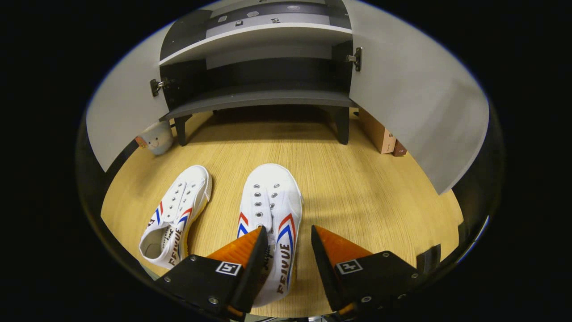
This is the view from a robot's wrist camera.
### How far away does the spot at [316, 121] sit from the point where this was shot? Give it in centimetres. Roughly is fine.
Roughly 42 cm from the viewpoint.

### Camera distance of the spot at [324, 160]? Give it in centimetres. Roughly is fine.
Maybe 29 cm.

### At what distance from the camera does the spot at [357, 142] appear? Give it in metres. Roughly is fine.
Around 0.34 m.

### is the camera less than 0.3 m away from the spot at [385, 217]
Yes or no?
Yes

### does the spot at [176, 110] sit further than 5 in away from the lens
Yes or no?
Yes

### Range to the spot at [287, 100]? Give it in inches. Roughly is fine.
The depth is 10 in.

